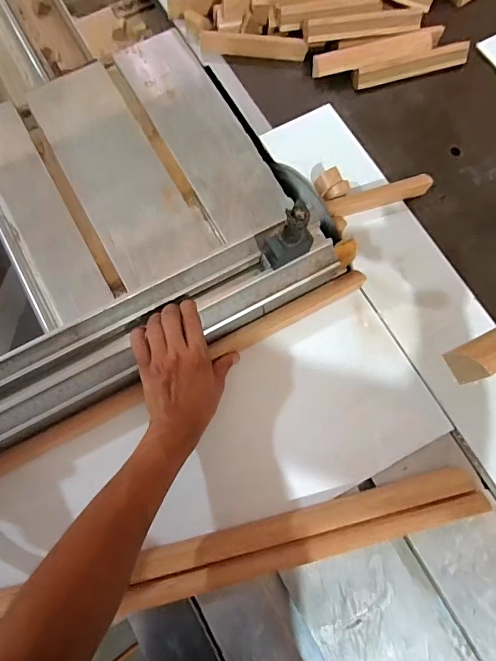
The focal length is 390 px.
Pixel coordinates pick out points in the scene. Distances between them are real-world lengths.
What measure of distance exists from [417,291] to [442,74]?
353 millimetres

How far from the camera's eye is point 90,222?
528 millimetres

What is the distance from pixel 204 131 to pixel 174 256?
0.200 m

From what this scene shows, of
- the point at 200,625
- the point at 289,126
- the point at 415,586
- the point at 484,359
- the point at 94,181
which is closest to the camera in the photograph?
the point at 484,359

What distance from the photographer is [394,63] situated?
62.4cm

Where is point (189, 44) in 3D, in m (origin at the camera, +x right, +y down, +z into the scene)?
(-0.097, -0.429, 0.638)

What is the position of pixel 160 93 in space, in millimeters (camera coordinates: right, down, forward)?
(-139, -353, 619)

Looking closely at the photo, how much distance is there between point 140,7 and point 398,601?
1052 mm

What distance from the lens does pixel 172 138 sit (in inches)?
23.15

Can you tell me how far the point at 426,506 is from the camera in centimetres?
44.1

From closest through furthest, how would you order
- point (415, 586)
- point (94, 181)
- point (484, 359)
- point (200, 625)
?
point (484, 359), point (200, 625), point (415, 586), point (94, 181)

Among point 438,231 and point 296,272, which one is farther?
point 438,231

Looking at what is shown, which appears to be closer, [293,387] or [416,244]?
[293,387]

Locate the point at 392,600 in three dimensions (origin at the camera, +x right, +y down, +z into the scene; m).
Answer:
(0.156, 0.300, 0.424)

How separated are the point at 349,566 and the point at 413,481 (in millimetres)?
118

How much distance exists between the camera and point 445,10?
28.26 inches

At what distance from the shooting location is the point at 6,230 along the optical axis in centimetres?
54.7

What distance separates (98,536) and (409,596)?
359 mm

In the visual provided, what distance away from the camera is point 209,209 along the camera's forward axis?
56.1 cm

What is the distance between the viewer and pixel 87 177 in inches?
21.53

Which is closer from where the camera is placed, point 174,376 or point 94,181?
point 174,376

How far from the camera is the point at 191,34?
63.9 centimetres

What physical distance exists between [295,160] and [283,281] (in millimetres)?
223
